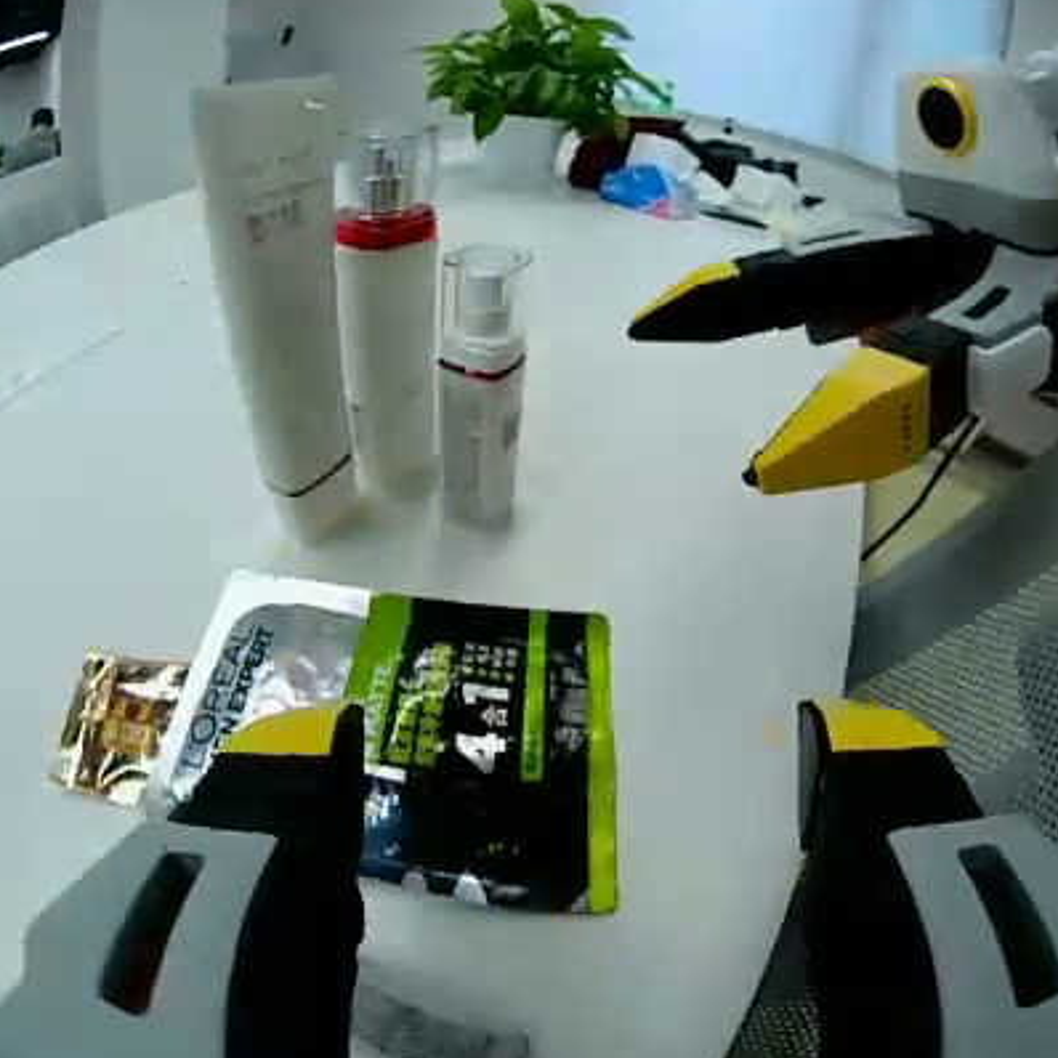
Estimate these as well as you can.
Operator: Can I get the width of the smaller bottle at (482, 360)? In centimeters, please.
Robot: 3.1 centimeters.
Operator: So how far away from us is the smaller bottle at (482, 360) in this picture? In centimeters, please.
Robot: 19.7 centimeters.
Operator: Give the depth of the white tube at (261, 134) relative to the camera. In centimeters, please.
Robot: 12.9 centimeters.
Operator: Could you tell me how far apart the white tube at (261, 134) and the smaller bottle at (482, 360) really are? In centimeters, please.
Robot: 11.1 centimeters.
